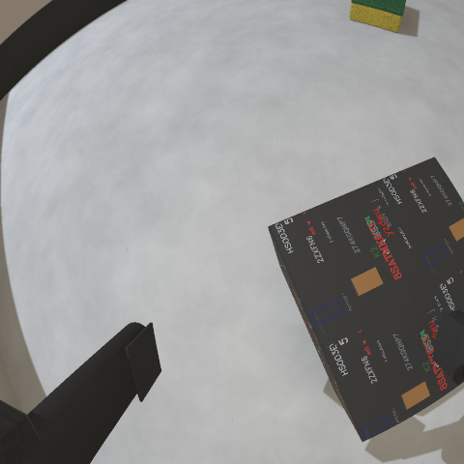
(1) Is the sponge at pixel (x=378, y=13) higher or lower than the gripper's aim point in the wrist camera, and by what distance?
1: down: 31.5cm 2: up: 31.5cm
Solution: 2
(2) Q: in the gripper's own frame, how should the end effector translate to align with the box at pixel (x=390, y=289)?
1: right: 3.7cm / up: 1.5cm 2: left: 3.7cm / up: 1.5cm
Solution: 1
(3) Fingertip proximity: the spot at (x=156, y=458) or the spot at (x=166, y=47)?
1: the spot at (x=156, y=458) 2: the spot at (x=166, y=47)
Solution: 1
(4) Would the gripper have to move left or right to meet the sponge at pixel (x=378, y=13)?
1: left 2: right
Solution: 2
